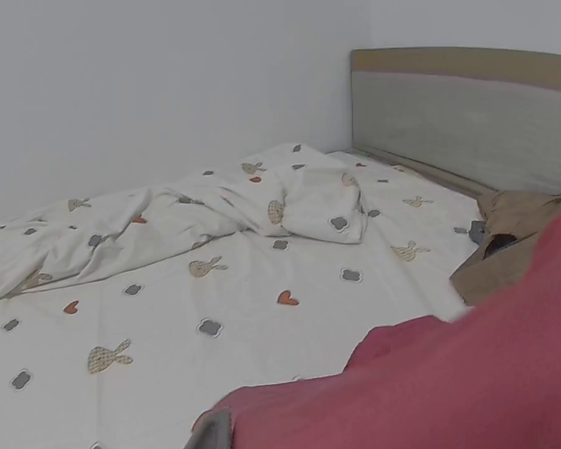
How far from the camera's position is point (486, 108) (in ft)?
2.747

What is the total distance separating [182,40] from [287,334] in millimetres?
964

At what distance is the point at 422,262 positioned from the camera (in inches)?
25.34

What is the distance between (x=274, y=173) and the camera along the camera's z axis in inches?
34.01

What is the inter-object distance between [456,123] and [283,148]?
1.924 feet

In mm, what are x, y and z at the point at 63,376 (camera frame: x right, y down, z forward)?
(-340, 242, 408)

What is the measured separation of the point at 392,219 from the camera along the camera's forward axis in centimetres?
81.8

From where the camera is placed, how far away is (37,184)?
34.49 inches

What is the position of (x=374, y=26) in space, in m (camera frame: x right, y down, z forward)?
(0.422, -0.849, 1.283)

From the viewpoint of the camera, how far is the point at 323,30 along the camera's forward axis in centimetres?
119.3

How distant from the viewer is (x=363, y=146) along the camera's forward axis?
1392mm

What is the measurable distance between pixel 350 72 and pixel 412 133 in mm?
393

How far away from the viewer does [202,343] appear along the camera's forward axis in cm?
48.2

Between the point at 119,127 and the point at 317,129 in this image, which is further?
the point at 317,129

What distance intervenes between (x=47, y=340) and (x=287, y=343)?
44.1 cm

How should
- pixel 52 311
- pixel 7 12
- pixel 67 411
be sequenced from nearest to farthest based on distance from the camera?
pixel 67 411, pixel 52 311, pixel 7 12

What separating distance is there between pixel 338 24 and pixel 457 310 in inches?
46.58

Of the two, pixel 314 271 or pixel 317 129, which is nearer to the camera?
pixel 314 271

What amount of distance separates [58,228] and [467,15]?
1.399m

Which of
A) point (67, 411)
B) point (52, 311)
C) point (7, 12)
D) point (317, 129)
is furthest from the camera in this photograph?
point (317, 129)

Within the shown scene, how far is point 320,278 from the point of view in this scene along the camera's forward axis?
0.621 meters

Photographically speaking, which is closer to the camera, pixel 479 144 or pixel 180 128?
pixel 479 144

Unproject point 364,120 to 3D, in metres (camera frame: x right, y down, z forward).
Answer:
(0.356, -0.431, 1.328)
